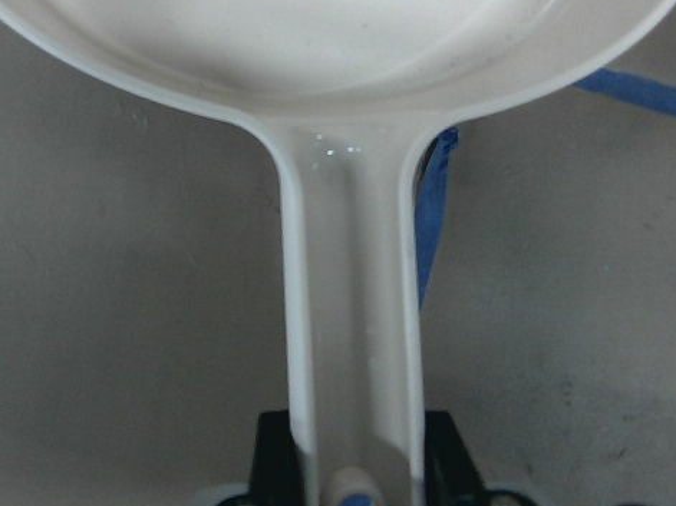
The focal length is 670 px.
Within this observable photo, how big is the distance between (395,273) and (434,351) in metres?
0.080

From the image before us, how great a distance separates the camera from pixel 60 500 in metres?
0.208

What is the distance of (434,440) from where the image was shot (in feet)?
0.470

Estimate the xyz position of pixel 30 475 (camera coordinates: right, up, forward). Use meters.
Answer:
(-0.096, -0.070, 0.208)

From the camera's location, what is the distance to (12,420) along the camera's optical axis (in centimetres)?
20.7

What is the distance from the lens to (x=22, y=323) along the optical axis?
0.681 feet

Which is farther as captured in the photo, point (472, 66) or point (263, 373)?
point (263, 373)

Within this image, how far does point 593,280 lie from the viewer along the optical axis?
22.7cm

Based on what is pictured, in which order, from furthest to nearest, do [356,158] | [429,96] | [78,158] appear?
[78,158] > [429,96] > [356,158]

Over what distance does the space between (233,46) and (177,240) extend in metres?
0.064

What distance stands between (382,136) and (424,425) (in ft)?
0.211

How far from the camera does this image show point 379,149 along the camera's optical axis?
15.3 cm

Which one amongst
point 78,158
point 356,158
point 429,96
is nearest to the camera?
point 356,158

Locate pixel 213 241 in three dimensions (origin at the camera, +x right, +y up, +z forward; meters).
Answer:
(-0.040, 0.004, 0.214)

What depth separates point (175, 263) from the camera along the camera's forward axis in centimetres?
21.2

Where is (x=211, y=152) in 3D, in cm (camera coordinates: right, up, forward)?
(-4.1, 3.3, 21.3)

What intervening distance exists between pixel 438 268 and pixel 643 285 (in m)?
0.069

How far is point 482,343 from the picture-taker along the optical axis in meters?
0.223

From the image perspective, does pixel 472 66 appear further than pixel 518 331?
No

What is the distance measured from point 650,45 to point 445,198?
8.9 cm

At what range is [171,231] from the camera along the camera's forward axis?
212 mm

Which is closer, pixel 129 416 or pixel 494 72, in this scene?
pixel 494 72

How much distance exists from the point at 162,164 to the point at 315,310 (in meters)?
0.092
